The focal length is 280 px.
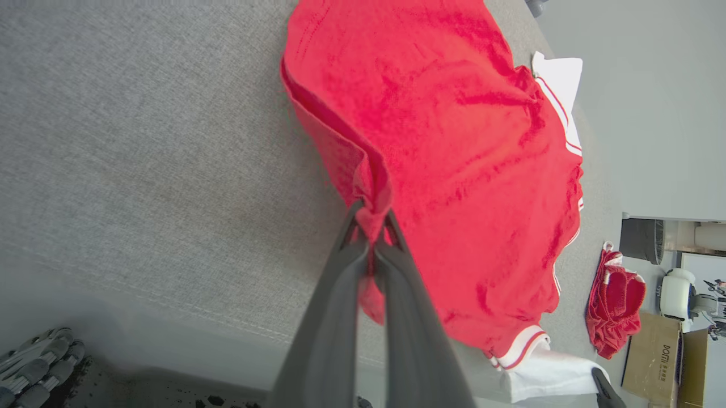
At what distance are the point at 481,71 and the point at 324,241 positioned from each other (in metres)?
0.217

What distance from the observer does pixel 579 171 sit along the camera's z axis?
38.4 centimetres

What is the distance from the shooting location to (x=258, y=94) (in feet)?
0.558

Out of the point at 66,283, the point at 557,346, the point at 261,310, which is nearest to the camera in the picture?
the point at 66,283

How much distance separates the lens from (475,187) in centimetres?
27.7

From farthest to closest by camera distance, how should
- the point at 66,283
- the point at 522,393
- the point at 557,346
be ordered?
the point at 557,346, the point at 522,393, the point at 66,283

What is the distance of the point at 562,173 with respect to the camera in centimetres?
35.6

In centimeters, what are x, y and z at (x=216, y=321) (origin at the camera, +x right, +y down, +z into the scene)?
(-10.3, 8.9, 19.2)

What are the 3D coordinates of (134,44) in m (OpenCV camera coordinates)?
(-0.119, -0.079, 0.138)

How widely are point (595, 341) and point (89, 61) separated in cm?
73.5

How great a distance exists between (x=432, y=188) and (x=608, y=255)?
476 mm

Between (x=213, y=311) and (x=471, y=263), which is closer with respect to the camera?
(x=213, y=311)

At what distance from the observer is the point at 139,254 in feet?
0.519

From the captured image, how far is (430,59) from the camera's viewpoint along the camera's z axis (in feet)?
0.780

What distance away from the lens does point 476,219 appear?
0.926 feet

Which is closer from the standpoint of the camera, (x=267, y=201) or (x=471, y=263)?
(x=267, y=201)

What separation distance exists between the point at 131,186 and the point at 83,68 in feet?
0.206

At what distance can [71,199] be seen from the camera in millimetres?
137

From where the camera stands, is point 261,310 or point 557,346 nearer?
point 261,310

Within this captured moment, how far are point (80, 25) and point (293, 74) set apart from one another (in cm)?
10.7

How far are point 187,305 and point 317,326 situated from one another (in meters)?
0.166

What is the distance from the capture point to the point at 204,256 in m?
0.174

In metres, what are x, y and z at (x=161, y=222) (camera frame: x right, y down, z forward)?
(-0.118, 0.016, 0.159)
